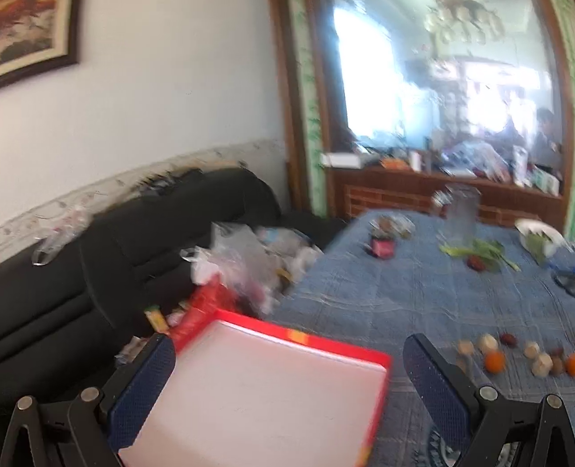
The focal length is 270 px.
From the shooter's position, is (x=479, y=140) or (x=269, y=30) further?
(x=269, y=30)

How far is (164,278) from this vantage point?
98.9 cm

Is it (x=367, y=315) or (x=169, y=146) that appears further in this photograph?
(x=169, y=146)

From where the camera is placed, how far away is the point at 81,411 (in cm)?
4.8

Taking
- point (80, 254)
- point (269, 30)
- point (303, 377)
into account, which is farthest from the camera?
point (269, 30)

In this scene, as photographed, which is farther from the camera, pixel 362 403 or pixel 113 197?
pixel 113 197

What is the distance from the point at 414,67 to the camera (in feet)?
3.594

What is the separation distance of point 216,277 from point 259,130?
1.197m

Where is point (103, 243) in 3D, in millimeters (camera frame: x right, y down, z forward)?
(-683, 22, 853)

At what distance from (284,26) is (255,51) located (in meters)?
0.287

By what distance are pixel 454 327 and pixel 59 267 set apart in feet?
3.676

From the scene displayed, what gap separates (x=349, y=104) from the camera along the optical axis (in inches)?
58.06

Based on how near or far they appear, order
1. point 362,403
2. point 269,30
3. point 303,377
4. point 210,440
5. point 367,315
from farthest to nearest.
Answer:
point 269,30, point 367,315, point 303,377, point 362,403, point 210,440

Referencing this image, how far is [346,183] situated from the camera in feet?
4.575

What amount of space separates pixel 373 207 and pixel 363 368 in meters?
1.118

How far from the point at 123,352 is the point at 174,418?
0.732 metres

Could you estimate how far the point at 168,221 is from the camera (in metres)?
1.070

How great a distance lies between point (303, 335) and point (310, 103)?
1.480 metres

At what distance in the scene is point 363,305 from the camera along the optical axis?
0.432m

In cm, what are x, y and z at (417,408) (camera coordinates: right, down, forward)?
(14.8, 19.4, 23.7)

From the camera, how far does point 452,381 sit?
0.216ft

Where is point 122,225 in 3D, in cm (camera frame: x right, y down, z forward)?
(-63.8, -4.3, 92.6)

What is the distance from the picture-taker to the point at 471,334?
32.7cm
